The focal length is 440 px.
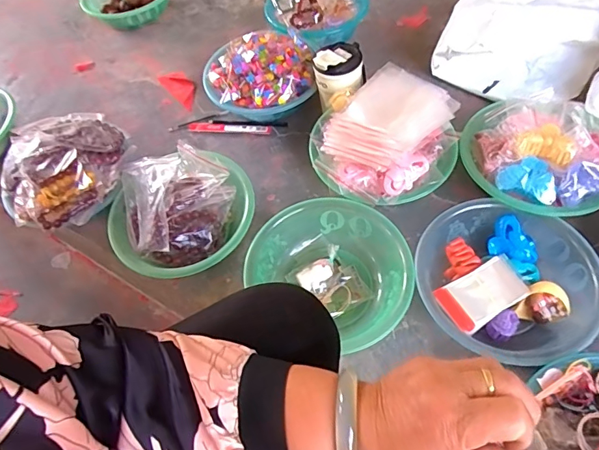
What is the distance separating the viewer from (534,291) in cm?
61.9

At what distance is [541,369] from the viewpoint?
1.765ft

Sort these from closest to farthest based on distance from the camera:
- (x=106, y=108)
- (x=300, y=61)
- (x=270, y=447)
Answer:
1. (x=270, y=447)
2. (x=300, y=61)
3. (x=106, y=108)

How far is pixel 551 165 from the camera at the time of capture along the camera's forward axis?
25.82 inches

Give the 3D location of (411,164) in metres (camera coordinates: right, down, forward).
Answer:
(0.172, -0.094, 0.683)

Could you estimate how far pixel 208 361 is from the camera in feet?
1.090

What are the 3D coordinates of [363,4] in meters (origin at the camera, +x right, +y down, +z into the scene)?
(0.137, -0.477, 0.950)

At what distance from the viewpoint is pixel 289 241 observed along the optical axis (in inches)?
28.45

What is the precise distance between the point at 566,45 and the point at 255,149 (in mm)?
628

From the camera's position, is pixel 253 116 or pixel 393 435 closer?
pixel 393 435

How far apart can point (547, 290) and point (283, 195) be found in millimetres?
444

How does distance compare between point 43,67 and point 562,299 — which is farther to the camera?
point 43,67

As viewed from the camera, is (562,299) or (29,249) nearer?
(562,299)

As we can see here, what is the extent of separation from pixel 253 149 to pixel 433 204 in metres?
0.356

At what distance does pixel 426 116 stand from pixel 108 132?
57.9 cm

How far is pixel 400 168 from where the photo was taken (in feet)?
2.211

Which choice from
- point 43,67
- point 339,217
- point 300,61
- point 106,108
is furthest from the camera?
point 43,67

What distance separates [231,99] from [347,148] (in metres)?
0.294

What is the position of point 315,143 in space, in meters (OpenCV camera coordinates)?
(0.028, -0.143, 0.772)

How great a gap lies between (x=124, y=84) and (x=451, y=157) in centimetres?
77.2

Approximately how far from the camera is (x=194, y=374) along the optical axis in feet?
1.056

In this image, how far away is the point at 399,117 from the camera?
69.5cm

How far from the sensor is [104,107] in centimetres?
100.6
